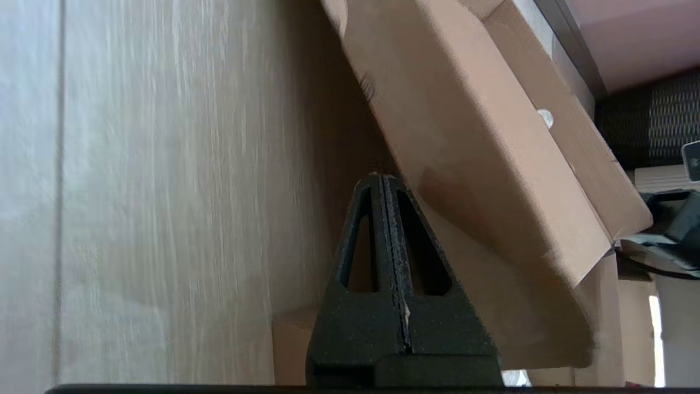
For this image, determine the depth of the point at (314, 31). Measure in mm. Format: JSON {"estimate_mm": 268}
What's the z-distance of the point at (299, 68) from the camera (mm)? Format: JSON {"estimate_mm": 251}
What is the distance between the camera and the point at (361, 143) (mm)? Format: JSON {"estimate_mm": 298}
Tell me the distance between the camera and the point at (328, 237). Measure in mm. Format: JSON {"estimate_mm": 251}
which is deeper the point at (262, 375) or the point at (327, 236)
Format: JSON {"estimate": "point at (327, 236)"}
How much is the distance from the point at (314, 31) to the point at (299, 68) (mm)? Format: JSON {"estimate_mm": 39}
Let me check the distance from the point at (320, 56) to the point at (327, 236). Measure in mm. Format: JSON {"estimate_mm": 136}
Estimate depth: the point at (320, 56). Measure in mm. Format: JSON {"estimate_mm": 269}
